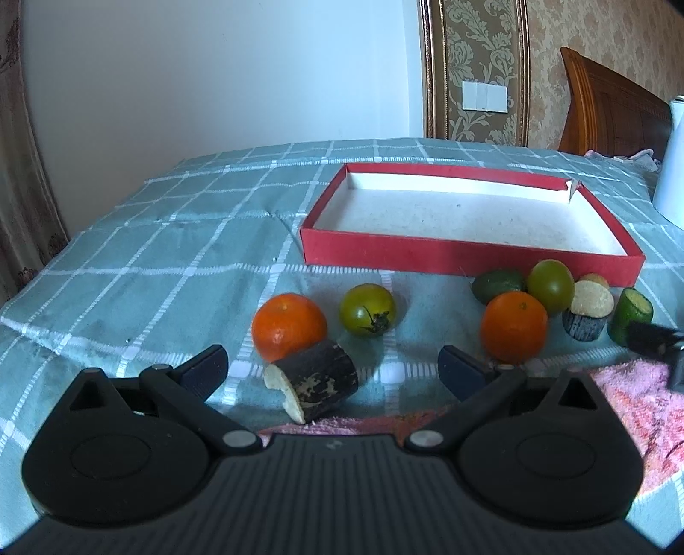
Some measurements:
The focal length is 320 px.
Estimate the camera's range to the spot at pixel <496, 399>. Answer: 2.9 in
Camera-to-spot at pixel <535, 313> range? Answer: 6.2 in
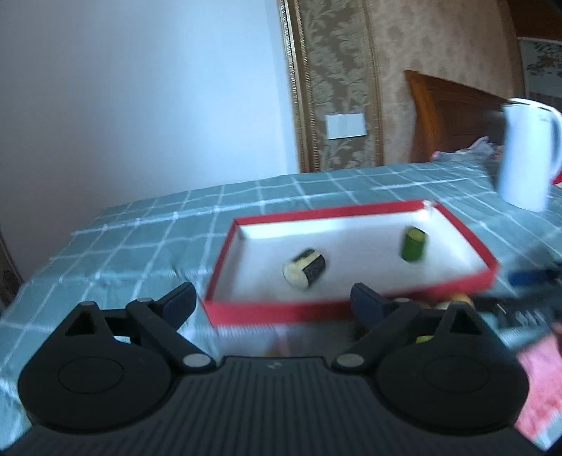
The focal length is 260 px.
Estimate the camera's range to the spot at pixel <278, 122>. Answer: 36.1 in
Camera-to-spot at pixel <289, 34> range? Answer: 28.1 in
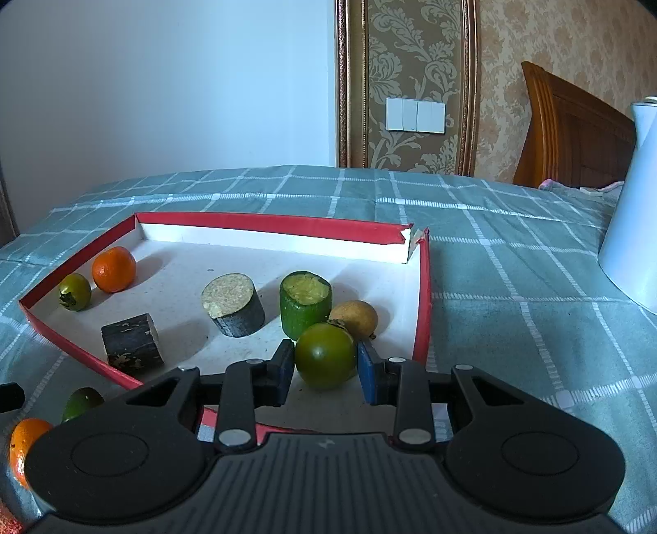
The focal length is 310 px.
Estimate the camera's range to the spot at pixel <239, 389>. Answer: 3.0 in
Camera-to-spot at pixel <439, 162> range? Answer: 31.8 in
